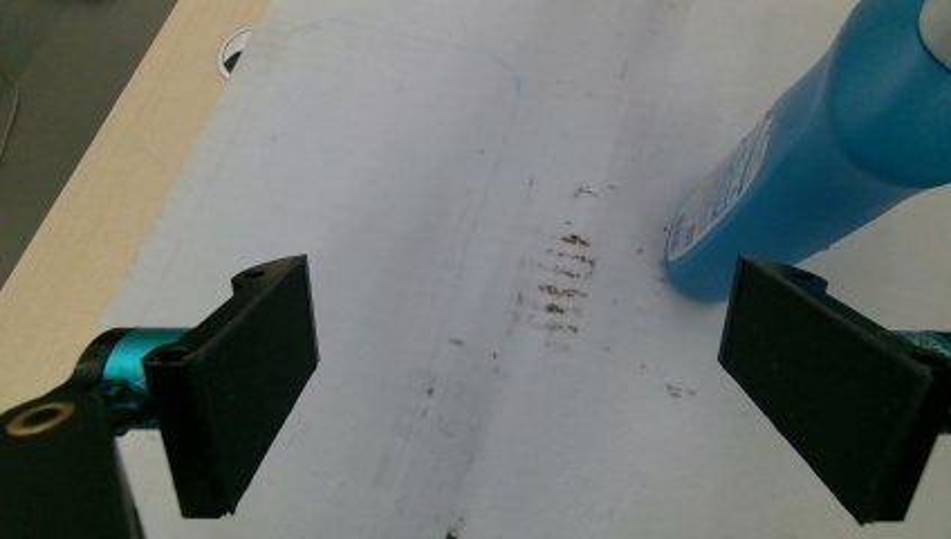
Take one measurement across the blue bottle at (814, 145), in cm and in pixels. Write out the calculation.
Real size ~ 5.9 cm
Endpoints: (772, 108), (887, 209)
Size in pixels = sqrt((887 - 772)**2 + (209 - 108)**2) = 153 px
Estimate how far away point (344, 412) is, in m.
0.277
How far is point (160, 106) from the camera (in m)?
0.360
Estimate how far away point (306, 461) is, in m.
0.270
